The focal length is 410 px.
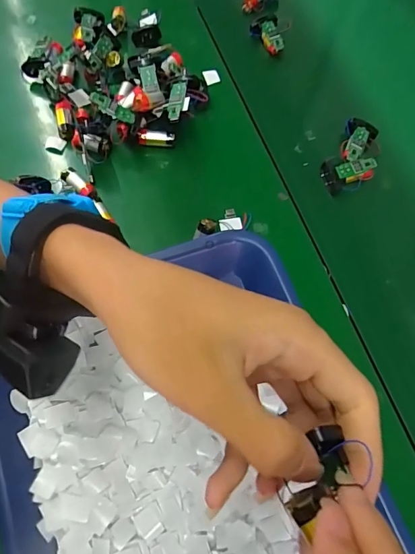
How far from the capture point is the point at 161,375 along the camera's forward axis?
15.8cm

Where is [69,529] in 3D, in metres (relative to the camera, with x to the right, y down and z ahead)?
(-0.095, 0.173, 0.282)

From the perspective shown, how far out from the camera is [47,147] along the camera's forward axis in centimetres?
41.1

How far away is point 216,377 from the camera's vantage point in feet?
0.503

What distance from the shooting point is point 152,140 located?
414 mm

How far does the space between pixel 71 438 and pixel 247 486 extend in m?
0.134

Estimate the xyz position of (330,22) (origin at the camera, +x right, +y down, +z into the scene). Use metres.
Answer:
(0.257, -0.531, 0.856)

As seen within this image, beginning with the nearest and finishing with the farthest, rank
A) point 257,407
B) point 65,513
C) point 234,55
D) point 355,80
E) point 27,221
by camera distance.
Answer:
point 257,407 → point 27,221 → point 65,513 → point 234,55 → point 355,80

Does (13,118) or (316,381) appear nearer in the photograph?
(316,381)

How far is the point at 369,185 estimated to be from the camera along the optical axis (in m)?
1.122

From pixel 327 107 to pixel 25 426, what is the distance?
1.012 meters

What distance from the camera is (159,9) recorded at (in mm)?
479

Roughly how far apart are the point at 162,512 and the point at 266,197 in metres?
0.383

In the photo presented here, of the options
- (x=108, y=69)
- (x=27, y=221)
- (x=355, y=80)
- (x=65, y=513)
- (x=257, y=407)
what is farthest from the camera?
(x=355, y=80)

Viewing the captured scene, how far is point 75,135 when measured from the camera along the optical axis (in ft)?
1.326

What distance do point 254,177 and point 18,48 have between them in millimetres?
305

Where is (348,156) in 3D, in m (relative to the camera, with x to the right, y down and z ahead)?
(0.144, -0.124, 0.419)

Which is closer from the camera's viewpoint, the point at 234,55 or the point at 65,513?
the point at 65,513

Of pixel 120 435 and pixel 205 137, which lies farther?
pixel 205 137

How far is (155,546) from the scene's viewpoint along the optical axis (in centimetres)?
28.5

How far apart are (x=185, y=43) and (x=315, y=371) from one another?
17.40 inches

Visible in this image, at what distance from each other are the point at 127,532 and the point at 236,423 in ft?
0.654

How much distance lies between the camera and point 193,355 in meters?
0.155
